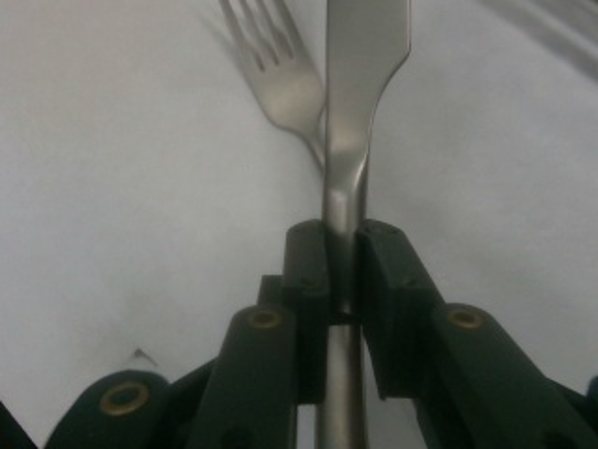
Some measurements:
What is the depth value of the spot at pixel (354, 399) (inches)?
3.5 inches
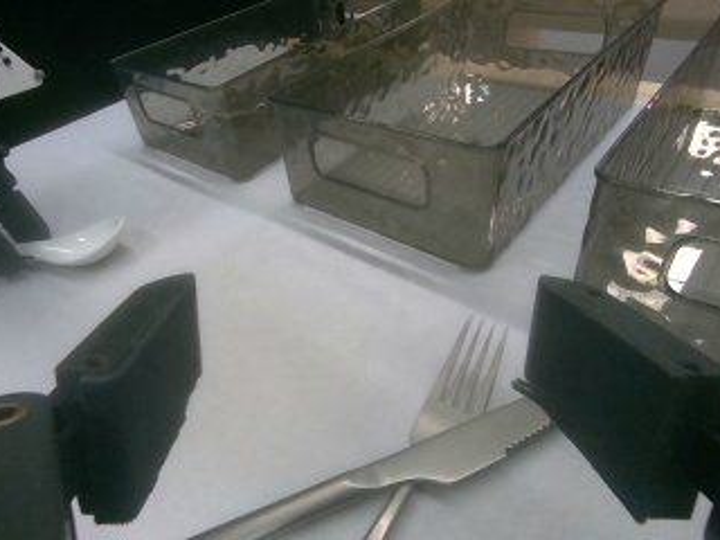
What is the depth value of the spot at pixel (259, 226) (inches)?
13.0 inches
